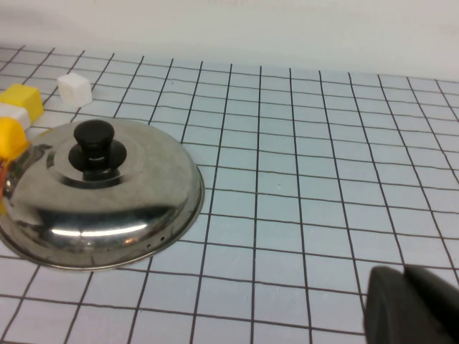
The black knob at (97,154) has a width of 0.046 meters.
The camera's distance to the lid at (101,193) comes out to 0.399 meters.
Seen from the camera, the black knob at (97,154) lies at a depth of 0.409 meters.
